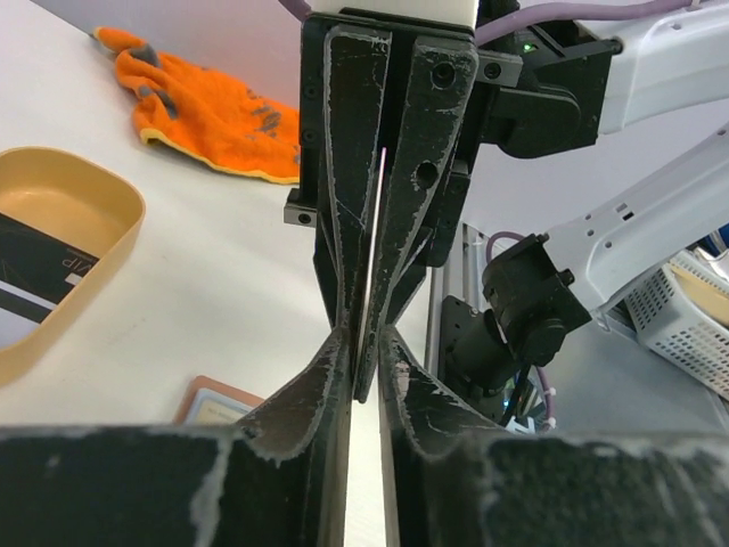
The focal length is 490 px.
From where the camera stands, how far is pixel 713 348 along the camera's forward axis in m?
0.703

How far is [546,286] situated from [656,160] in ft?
1.336

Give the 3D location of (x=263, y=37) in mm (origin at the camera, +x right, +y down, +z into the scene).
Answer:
(-132, -310, 645)

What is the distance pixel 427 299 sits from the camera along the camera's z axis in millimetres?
559

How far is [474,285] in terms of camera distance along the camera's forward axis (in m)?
0.633

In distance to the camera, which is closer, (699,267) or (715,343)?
(715,343)

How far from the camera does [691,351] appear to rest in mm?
720

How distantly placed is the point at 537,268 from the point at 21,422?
0.369m

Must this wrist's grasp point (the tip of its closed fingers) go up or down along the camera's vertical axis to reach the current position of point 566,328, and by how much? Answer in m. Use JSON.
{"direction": "down", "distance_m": 0.026}

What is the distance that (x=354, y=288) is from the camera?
0.172m

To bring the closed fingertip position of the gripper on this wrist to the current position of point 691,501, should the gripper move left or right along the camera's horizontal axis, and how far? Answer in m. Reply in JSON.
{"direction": "right", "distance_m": 0.020}

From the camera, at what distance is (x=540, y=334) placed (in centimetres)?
39.6

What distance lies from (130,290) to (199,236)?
0.093m

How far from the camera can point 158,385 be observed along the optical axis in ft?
1.069

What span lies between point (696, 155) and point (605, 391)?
1.133ft

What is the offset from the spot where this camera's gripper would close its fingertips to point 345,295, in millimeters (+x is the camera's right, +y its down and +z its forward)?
(-7, -11, 24)

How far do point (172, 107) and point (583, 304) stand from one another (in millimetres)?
449

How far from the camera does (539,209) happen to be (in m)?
0.729

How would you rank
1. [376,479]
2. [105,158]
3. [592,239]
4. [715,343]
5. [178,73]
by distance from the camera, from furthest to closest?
[715,343], [178,73], [105,158], [592,239], [376,479]

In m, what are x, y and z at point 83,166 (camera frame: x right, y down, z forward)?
(-0.213, -0.081, 0.373)

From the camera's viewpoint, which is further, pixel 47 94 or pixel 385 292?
pixel 47 94

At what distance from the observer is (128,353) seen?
331 mm

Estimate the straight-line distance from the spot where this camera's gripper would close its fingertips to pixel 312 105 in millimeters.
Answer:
91

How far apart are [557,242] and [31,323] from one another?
0.379m

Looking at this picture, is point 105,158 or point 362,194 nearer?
point 362,194

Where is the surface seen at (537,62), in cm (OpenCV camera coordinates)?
(8.8, -10.8, 24.9)

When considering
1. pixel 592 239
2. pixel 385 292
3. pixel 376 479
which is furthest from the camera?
pixel 592 239
